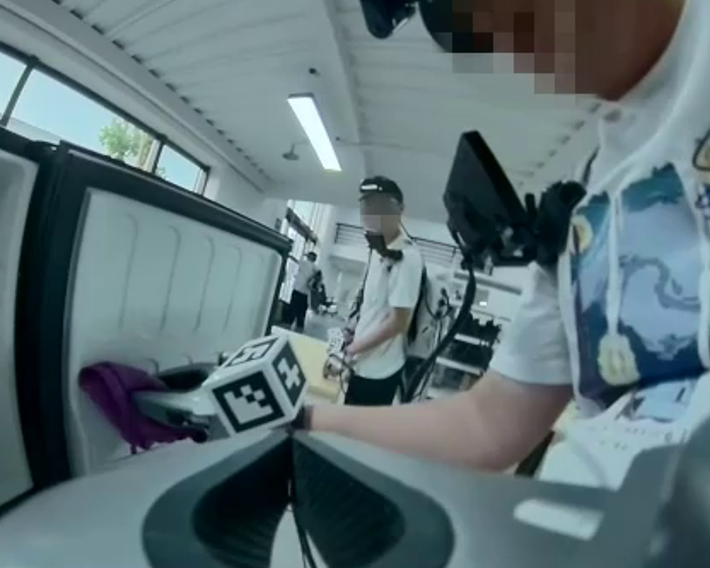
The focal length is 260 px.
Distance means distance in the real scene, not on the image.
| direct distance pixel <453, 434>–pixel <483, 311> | 4.00 m |
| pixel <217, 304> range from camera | 0.34 m |
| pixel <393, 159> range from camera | 3.00 m |
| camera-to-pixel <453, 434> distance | 0.27 m |
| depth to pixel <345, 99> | 1.92 m |
